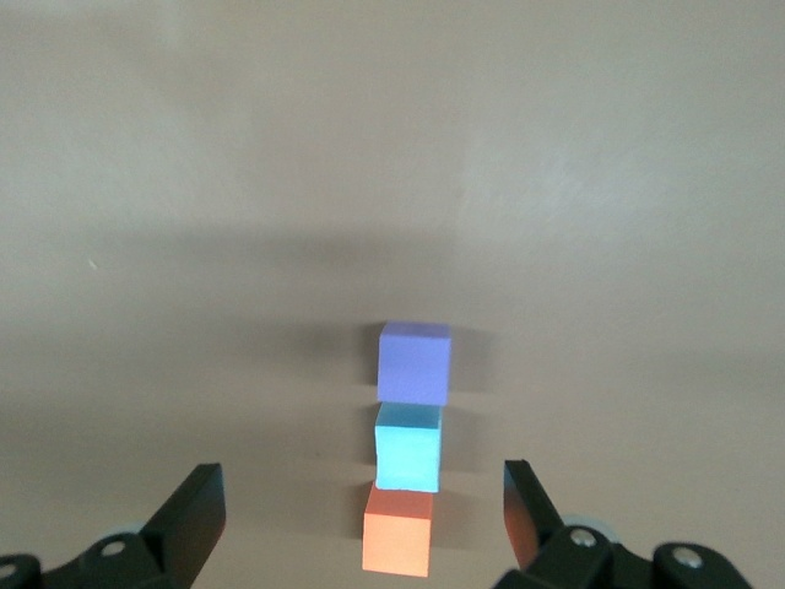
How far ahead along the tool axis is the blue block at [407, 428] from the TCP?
~24.7 cm.
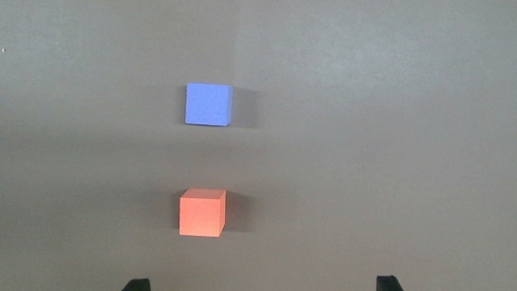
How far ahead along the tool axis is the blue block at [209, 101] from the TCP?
~41.0 cm.
